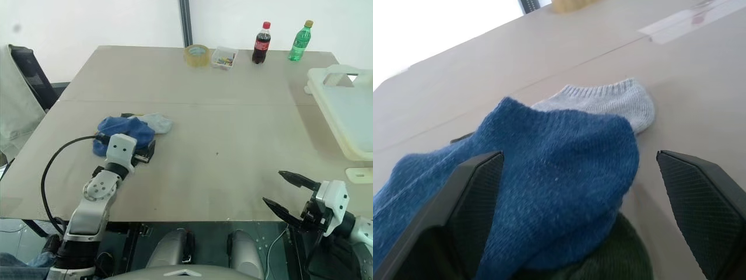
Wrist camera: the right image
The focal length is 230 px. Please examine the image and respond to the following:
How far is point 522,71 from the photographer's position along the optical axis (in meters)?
0.321

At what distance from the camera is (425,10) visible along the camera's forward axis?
0.665m

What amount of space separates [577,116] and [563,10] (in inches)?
17.56

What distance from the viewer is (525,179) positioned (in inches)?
4.65

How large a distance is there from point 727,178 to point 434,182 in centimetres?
14.0

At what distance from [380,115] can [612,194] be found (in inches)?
18.21

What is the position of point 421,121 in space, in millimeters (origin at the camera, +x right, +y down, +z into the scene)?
(-195, -29, 319)

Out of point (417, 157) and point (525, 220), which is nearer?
point (525, 220)

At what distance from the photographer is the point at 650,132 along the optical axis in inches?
6.17

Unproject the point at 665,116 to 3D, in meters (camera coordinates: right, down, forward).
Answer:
(0.076, -0.018, 0.164)

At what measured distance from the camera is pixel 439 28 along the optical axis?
0.696 metres

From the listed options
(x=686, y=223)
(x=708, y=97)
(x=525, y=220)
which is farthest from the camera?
(x=708, y=97)

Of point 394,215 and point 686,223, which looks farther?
point 394,215

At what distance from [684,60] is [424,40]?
0.771m

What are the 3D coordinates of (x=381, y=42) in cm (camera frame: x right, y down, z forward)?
(-54.6, -30.2, 69.0)

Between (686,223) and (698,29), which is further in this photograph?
(698,29)

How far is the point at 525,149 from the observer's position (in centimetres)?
13.2

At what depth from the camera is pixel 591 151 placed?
119mm

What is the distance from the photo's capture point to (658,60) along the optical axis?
22.2 cm

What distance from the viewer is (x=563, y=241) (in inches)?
4.00

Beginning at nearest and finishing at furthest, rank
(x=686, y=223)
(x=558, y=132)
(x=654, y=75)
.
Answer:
(x=686, y=223) → (x=558, y=132) → (x=654, y=75)

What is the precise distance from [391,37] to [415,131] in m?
0.590

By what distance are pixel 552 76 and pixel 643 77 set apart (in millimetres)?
108
